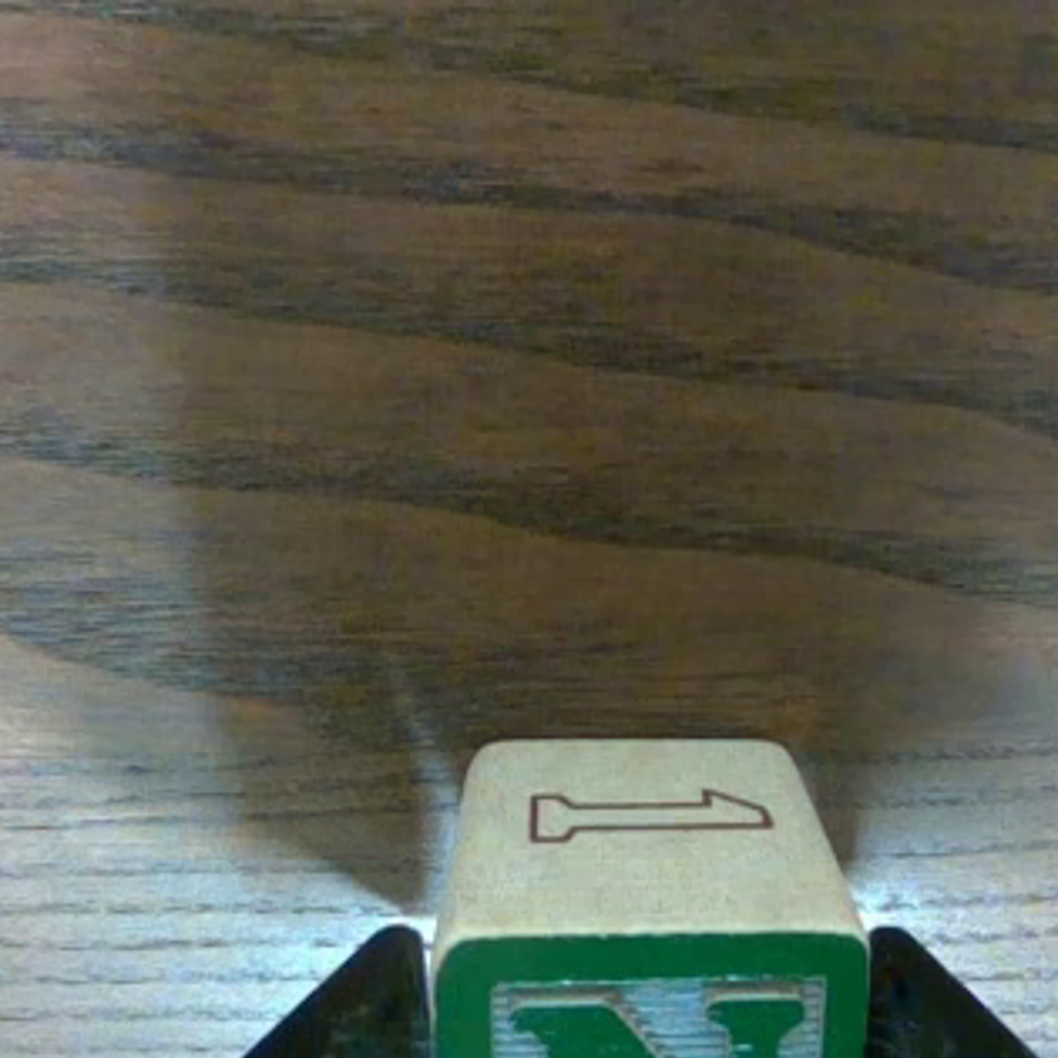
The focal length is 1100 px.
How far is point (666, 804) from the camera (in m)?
0.089
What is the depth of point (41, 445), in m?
0.090
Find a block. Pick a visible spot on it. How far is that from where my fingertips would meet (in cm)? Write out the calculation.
Where the fingertips would meet: at (617, 992), depth: about 9.5 cm
Block: at (646, 935), depth: about 7.2 cm
Ahead = object depth - fingertip depth = 7.2 - 9.5 = -2.3 cm
Right of the fingertips: about 0.2 cm
Down from the fingertips: about -1.2 cm
Distance = sqrt(ahead^2 + right^2 + down^2) = sqrt((-2.3)^2 + 0.2^2 + (-1.2)^2) = 2.6 cm
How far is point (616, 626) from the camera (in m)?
0.097
